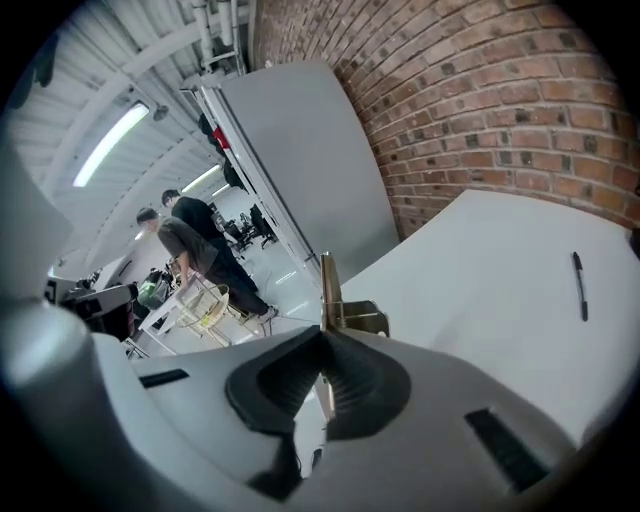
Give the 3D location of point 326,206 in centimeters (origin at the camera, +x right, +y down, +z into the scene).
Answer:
(1.9, -18.6, 62.8)

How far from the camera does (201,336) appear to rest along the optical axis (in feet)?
5.727

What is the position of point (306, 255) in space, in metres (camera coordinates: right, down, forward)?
(-0.068, 0.024, 0.659)

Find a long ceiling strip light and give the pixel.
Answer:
(111, 145)

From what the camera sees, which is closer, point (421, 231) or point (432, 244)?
point (432, 244)

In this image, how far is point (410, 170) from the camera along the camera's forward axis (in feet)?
1.913

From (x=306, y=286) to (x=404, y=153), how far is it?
152.5 centimetres

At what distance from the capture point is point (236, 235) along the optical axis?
4.984m

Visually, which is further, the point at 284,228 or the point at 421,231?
the point at 284,228

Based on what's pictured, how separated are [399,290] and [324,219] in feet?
1.492

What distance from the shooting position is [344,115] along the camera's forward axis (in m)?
0.527

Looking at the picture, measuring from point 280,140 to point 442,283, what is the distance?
2.143 ft

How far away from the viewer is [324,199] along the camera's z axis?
615 mm

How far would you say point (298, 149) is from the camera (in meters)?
0.516

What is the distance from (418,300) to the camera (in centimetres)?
22.4

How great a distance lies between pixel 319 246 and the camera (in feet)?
2.204

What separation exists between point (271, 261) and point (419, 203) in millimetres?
2688

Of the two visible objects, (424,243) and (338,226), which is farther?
(338,226)
